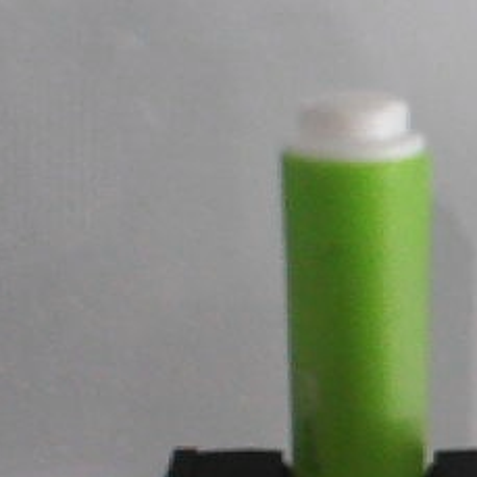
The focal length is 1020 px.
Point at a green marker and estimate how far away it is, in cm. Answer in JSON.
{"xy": [359, 300], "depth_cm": 9.4}
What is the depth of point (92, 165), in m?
0.135
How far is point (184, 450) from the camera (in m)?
0.109
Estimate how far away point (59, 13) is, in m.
0.132
